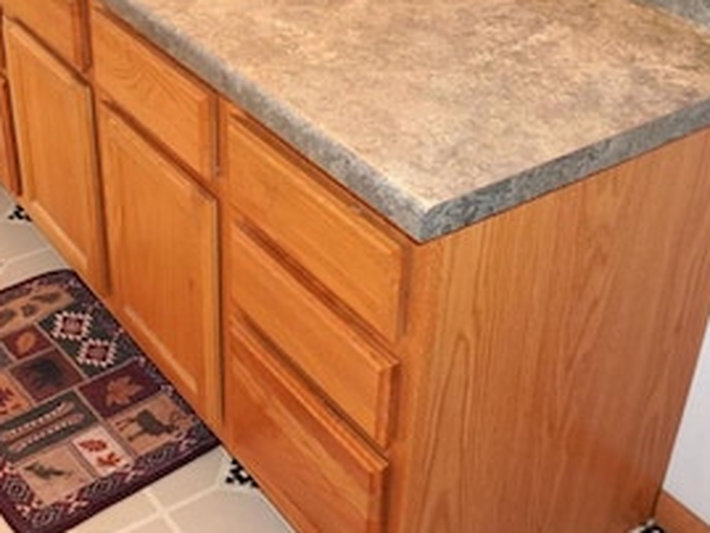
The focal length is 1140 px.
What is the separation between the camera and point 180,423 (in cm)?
199

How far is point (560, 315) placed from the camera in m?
1.37

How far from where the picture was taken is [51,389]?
2.05 m

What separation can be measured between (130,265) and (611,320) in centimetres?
80

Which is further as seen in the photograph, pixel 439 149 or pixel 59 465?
pixel 59 465

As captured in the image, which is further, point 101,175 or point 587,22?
point 101,175

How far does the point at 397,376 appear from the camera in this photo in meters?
1.27

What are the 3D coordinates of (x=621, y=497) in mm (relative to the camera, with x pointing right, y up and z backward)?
(393, -341, -1760)

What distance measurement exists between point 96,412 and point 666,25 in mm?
1161

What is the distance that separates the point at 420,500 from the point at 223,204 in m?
0.45

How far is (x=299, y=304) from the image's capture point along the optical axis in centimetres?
138

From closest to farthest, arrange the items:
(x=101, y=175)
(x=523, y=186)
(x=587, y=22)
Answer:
(x=523, y=186) → (x=587, y=22) → (x=101, y=175)

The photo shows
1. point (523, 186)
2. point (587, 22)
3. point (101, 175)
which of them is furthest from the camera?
point (101, 175)

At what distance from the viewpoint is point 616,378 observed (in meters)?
1.55

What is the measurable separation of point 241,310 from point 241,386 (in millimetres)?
137

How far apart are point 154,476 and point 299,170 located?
31.5 inches

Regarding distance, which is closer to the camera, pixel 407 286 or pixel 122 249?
pixel 407 286

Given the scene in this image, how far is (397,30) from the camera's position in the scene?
141 cm

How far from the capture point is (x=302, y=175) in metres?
1.29

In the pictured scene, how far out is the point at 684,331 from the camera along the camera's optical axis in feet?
5.25

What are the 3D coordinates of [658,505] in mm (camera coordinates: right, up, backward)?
(470, -371, -1856)

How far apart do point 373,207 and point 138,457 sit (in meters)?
0.92

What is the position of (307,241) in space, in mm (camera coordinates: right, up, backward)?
(-56, 29, -1321)
